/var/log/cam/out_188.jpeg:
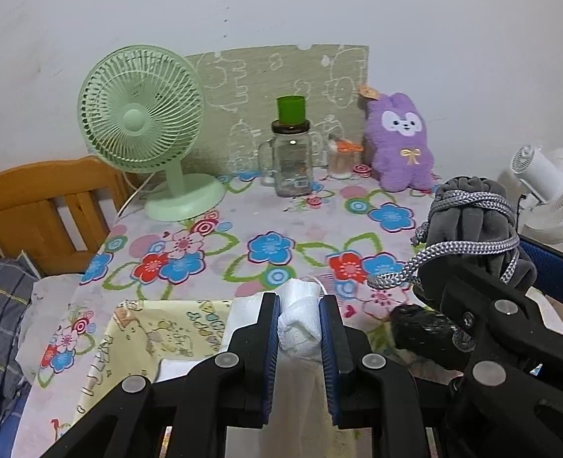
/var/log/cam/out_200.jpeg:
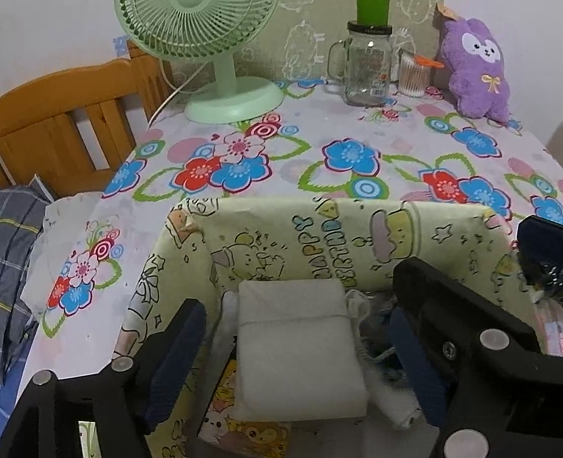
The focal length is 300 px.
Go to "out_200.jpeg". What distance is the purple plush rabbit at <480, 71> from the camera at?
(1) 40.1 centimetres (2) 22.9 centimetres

1

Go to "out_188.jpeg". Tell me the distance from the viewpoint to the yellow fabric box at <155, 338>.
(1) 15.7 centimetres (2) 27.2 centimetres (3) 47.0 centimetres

2

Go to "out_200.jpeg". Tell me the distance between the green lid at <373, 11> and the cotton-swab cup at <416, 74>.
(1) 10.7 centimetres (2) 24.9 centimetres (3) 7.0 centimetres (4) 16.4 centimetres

4

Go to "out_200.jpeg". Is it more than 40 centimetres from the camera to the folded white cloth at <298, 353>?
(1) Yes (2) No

2

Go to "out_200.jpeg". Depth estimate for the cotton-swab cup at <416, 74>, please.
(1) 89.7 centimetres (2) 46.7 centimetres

2

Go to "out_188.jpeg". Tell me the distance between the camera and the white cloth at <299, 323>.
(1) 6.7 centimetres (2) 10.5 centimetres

2

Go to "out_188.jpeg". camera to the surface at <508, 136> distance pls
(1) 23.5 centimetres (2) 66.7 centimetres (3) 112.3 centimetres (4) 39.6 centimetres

2

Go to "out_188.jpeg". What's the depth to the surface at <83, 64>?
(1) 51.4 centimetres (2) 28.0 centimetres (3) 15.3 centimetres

1

